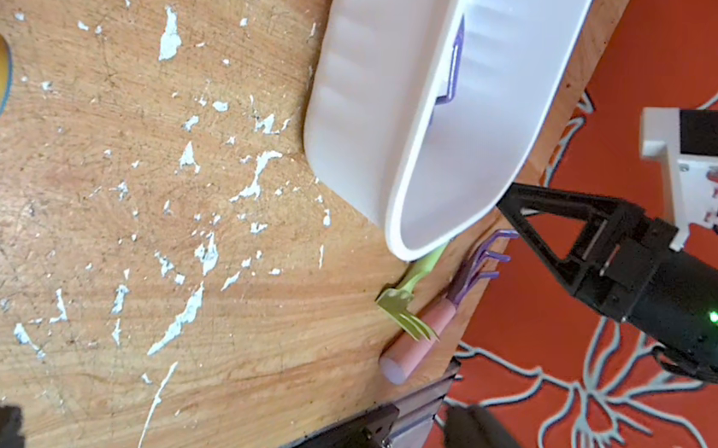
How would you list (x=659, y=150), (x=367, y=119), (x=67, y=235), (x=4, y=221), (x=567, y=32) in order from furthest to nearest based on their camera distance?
1. (x=659, y=150)
2. (x=567, y=32)
3. (x=367, y=119)
4. (x=67, y=235)
5. (x=4, y=221)

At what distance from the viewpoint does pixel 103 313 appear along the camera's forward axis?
0.228 metres

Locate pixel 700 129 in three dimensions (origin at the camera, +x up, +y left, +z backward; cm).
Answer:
(6.8, -23.0, -46.1)

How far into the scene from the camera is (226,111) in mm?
231

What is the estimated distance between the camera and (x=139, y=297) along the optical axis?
0.241 m

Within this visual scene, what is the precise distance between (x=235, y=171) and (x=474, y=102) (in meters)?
0.169

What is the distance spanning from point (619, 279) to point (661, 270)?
0.025m

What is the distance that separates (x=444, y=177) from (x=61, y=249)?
21.4 cm

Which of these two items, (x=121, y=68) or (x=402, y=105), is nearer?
(x=121, y=68)

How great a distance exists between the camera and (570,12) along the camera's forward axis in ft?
1.095

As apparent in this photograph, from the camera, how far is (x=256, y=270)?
0.311 metres

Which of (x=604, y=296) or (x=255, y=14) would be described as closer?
(x=255, y=14)

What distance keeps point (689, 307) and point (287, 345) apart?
24.9 cm

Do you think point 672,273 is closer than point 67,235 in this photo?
No

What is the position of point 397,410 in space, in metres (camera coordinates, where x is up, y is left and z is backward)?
(-0.174, -0.029, -0.662)

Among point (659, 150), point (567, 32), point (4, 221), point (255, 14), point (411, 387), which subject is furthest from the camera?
point (411, 387)

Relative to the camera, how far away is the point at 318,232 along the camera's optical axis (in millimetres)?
348

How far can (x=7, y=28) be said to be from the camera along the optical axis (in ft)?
0.450

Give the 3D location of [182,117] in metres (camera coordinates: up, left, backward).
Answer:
(0.038, 0.068, -0.211)

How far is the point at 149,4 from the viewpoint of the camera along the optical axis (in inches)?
6.80

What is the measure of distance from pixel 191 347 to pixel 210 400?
54 millimetres

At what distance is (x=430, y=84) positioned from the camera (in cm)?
22.0

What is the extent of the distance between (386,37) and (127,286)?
0.466 feet
